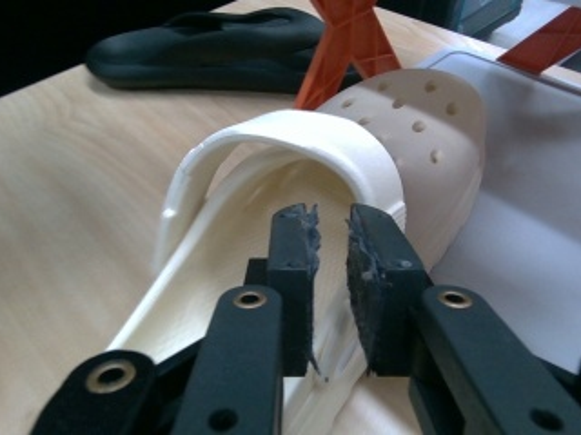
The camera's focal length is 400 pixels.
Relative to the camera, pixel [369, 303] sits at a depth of 84 mm.
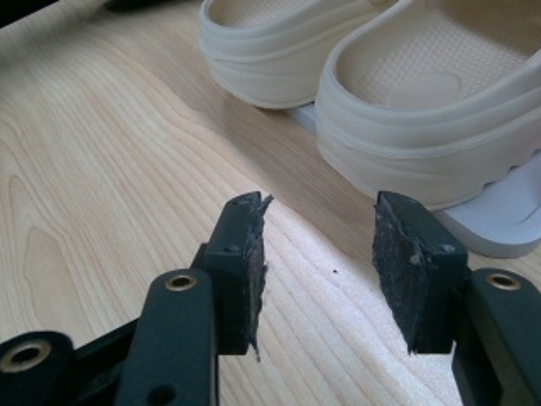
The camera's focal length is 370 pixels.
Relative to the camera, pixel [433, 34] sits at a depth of 182 mm.
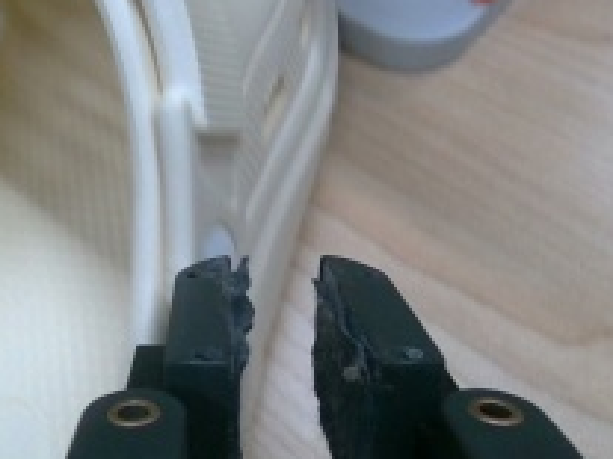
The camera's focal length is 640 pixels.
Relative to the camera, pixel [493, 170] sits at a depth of 201 mm.
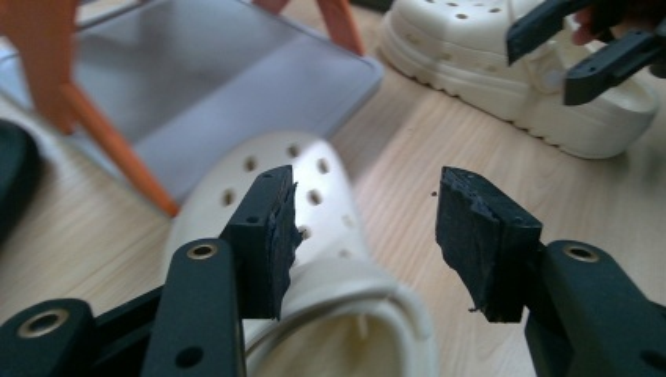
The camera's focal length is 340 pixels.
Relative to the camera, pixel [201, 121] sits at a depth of 266 mm.
